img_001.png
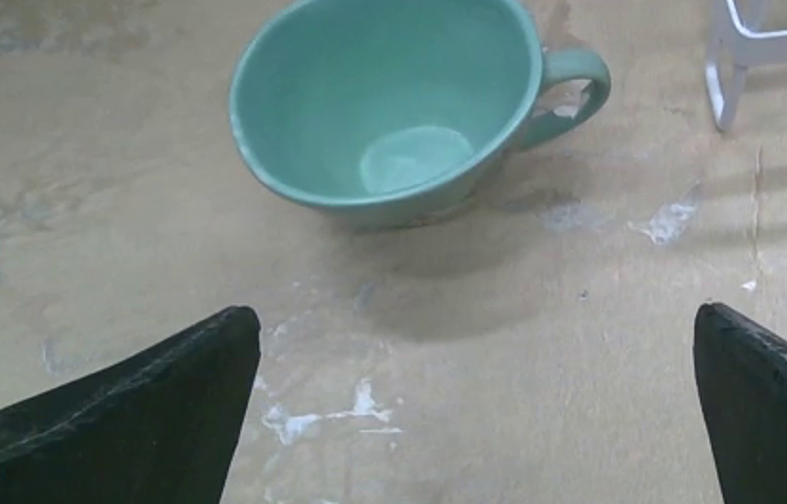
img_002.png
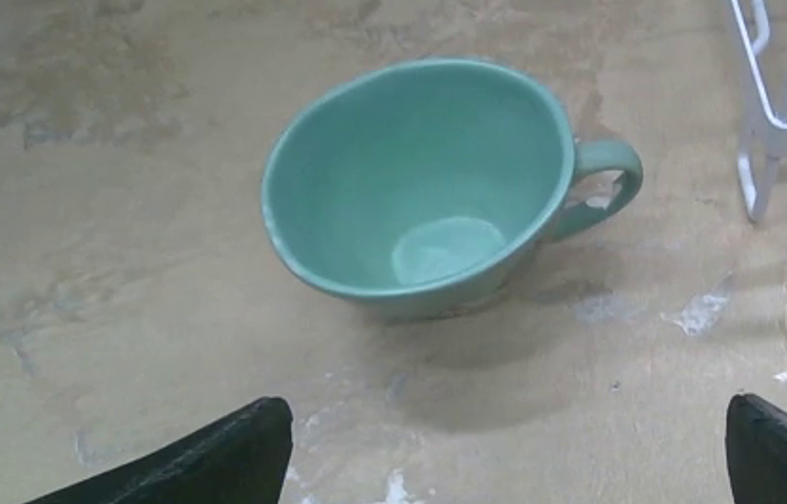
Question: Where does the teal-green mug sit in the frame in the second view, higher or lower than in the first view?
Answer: lower

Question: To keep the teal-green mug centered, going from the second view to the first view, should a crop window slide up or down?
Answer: up

